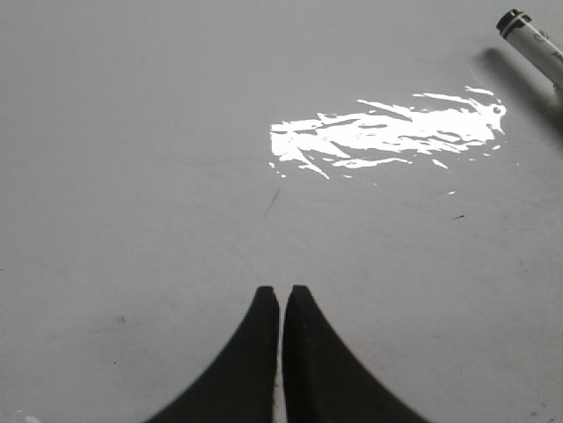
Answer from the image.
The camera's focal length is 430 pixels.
Seen from the camera, the surface at [369, 146] lies at a depth of 22.7 cm.
Seen from the camera, the surface at [451, 292] lies at a depth of 19.4 cm.
Seen from the camera, the surface at [149, 166] lies at a depth of 21.5 cm.
Seen from the camera, the surface at [200, 132] lies at a depth of 22.5 cm.
Seen from the camera, the surface at [283, 171] lies at a depth of 21.9 cm.
Seen from the camera, the surface at [485, 307] lies at a depth of 19.1 cm.
distance from the surface at [149, 166] to the surface at [200, 132] is roughly 3.1 cm
In the real scene, the surface at [485, 307] and the surface at [451, 292] are separated by 1.5 cm, point to point.
